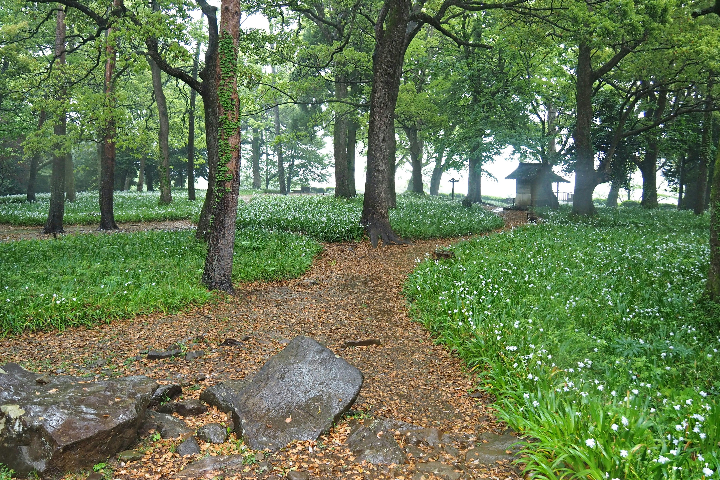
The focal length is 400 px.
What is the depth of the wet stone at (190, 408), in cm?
410.9
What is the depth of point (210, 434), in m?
3.742
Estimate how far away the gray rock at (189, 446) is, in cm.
351.4
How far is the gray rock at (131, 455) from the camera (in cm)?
335.9
